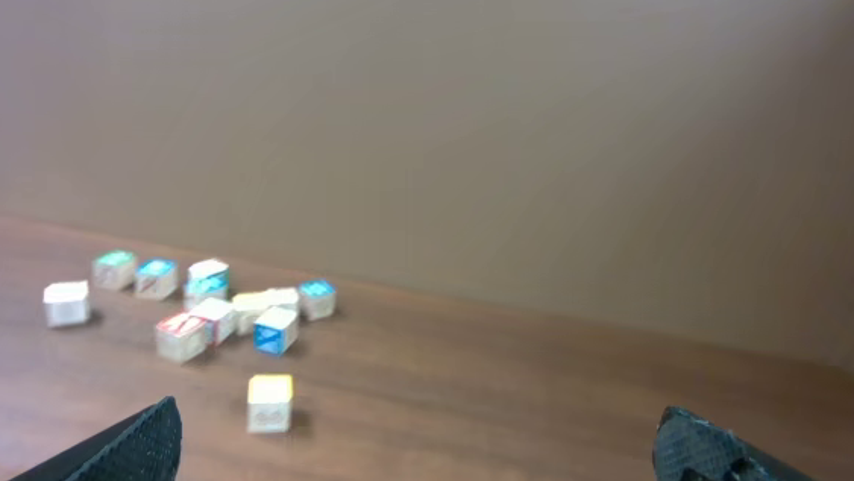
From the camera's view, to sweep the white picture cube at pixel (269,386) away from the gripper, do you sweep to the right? No
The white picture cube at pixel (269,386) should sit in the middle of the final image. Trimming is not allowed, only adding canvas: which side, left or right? Left
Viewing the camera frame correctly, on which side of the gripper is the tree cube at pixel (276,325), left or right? Left
